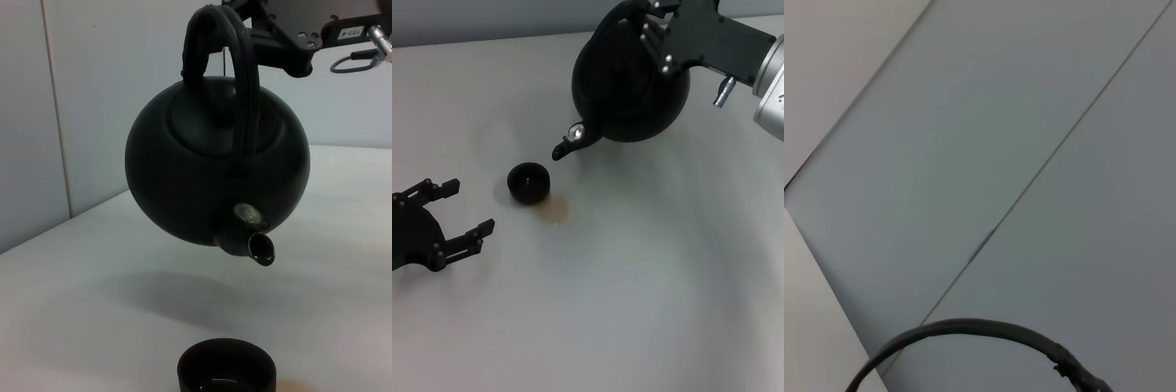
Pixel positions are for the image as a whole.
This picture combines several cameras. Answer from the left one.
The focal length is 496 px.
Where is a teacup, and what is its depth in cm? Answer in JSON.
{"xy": [225, 369], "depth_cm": 28.5}
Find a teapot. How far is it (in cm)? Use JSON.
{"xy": [214, 175], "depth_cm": 27.7}
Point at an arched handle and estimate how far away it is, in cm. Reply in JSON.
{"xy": [246, 73], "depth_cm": 24.5}
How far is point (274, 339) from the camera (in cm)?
32.9
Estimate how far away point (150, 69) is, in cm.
66.6
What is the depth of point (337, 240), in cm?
46.2
